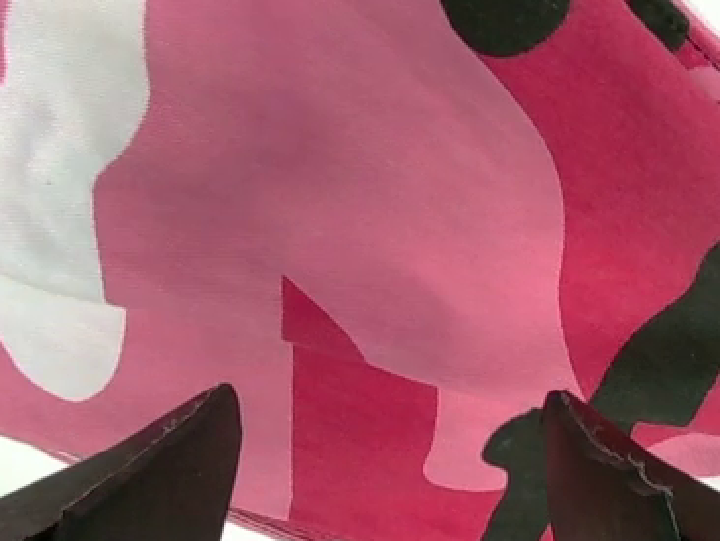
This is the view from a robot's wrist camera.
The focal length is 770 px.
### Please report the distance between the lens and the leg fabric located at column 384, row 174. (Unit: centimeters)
approx. 16.9 cm

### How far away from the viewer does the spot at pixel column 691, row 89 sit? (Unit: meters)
approx. 0.155 m

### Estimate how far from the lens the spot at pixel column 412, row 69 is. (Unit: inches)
approx. 6.2 in

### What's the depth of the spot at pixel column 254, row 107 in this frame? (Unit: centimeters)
approx. 16.3 cm

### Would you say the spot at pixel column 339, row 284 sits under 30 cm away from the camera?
yes

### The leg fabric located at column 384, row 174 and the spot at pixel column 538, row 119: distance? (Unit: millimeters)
approx. 35 mm

